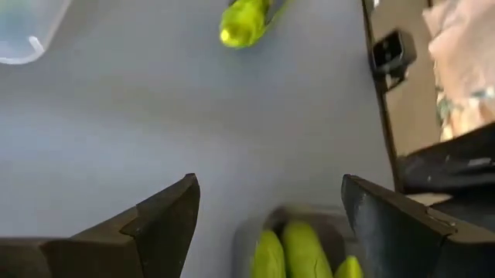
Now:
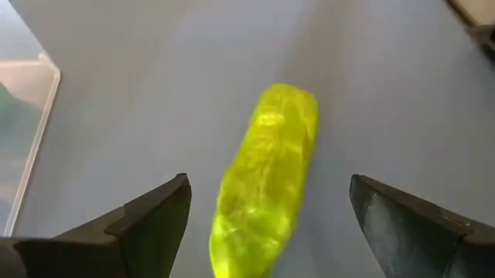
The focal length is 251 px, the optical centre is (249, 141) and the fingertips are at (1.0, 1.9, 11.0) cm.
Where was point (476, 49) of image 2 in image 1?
[367, 61]
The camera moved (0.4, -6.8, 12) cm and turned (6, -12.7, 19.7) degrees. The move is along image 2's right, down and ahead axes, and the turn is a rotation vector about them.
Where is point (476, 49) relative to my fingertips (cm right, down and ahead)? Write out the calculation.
Match in image 1: (367, 61)
Lens distortion: small
Without the rotation = (367, 61) rotated by (-6, 12.7, -19.7) degrees = (402, 33)
Shift in x = 402 - 476 = -74 px
Pixels from centre = 402 - 249 = 153 px
Depth = (focal length · move right - pixels from centre · move ahead) / shift = (251 · 0.4 - 153 · 12) / (-74) = (100.4 - 1836) / (-74) = -1735.6 / (-74) = 23.5 cm
Right of the camera ≈ 21.5 cm
Down from the camera ≈ -8.8 cm
Offset = (right, down, depth) - fingertips = (21.5, -8.8, 23.5) - (1.0, 1.9, 11.0) = (20.5, -10.7, 12.5) cm
If I closed now, would that point be between the fingertips? no
